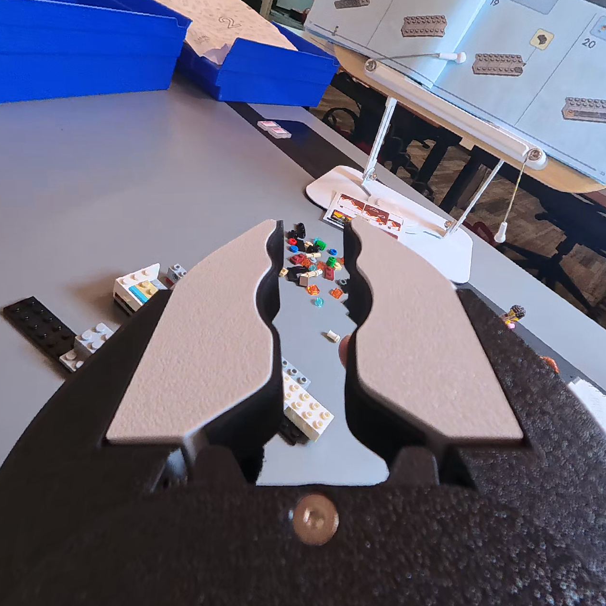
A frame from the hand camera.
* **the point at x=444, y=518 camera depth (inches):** 2
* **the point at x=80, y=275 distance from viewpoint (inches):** 10
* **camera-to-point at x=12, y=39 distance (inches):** 13
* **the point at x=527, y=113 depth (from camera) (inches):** 13
